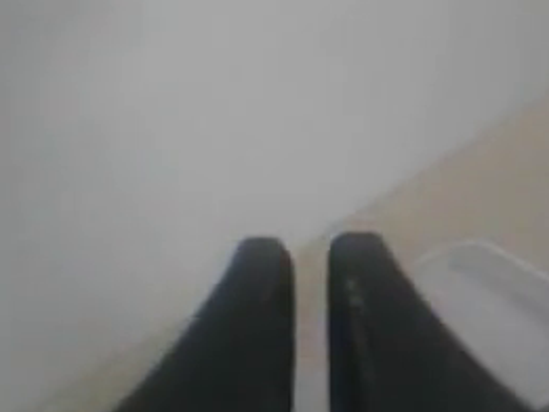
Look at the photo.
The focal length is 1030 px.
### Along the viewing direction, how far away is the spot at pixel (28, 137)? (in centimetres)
67.5 centimetres.

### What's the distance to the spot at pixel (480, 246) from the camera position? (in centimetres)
76.4 centimetres.

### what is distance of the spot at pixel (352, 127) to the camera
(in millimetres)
836 millimetres.

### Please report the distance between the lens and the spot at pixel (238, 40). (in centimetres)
74.6 centimetres.

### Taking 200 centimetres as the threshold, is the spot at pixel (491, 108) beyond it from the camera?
No.

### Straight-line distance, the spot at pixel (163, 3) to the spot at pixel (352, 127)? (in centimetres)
20.8 centimetres.

